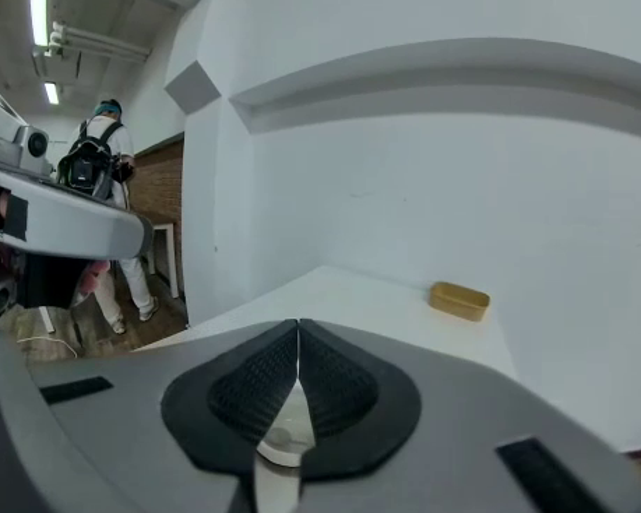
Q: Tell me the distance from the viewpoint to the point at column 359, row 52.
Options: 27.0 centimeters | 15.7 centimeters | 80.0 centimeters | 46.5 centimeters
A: 46.5 centimeters
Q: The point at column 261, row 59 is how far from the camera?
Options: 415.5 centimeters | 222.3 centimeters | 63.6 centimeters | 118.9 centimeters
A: 63.6 centimeters
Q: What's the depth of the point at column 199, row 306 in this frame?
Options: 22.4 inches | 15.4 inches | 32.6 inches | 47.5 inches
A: 47.5 inches
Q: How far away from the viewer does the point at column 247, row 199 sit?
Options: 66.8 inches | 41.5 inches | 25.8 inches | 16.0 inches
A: 41.5 inches
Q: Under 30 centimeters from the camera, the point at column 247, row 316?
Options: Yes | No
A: No
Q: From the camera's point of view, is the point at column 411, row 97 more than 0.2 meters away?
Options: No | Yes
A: Yes
